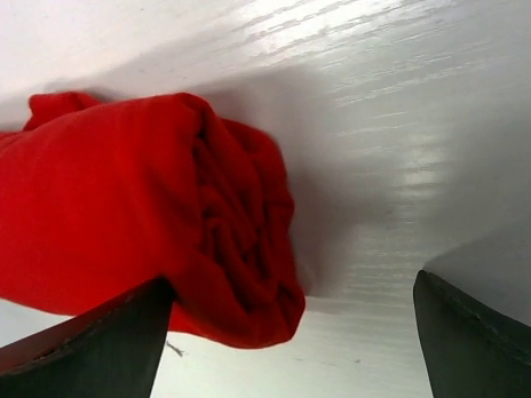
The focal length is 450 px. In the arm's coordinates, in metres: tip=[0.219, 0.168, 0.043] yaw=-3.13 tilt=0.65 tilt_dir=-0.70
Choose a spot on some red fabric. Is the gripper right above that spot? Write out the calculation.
Red fabric: pixel (111, 196)
Spot straight below the gripper: (319, 259)
Gap right in the picture ≈ -0.040 m
Gap up in the picture ≈ 0.035 m
Picture right, in the arm's axes = (cos(yaw), sin(yaw)) = (cos(-3.13), sin(-3.13)) = (-1.000, -0.012)
Picture up, in the arm's axes = (-sin(yaw), cos(yaw)) = (0.012, -1.000)
Move = gap right × picture right + gap up × picture up = -0.040 × (-1.000, -0.012) + 0.035 × (0.012, -1.000) = (0.040, -0.035) m
Goal = tip + move = (0.219, 0.168) + (0.040, -0.035) = (0.259, 0.133) m
Length of the move = √(0.040² + (-0.035)²) = 0.053 m
Lined up (within 0.02 m)? 0.053 ≥ 0.02, so no
